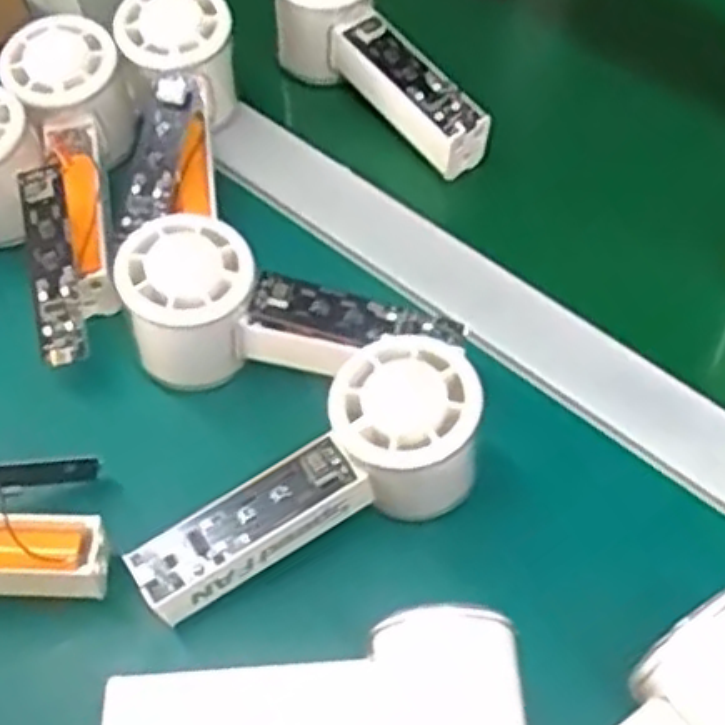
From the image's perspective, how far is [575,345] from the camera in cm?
45.2

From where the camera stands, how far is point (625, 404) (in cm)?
43.8

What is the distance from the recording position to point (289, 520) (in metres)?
0.377

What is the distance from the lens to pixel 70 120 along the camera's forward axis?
1.651 ft

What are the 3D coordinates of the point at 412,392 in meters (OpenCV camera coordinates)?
(0.019, 0.012, 0.379)

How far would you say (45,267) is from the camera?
1.507ft

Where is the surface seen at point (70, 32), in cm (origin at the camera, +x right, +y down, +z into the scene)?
(-14.7, -16.4, 51.9)

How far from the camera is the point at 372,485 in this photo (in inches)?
14.99

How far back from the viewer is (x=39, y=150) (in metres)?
0.498

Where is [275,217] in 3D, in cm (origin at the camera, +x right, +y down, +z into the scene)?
(-4.6, -7.5, 53.3)

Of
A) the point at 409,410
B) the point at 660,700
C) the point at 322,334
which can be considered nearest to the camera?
the point at 660,700

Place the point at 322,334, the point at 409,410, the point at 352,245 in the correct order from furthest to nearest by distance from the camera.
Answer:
the point at 352,245 → the point at 322,334 → the point at 409,410

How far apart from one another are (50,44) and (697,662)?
420 millimetres

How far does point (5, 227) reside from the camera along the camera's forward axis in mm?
502

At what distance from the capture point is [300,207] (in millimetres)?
519

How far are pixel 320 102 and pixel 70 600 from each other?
0.340 metres

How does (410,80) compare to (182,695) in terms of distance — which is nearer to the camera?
(182,695)

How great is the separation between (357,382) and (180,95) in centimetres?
18.8

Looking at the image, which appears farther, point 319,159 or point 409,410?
point 319,159

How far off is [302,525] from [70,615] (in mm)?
105

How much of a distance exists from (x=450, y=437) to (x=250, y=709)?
0.123m

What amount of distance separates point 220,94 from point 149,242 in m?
0.143

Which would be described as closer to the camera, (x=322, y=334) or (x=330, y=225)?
(x=322, y=334)
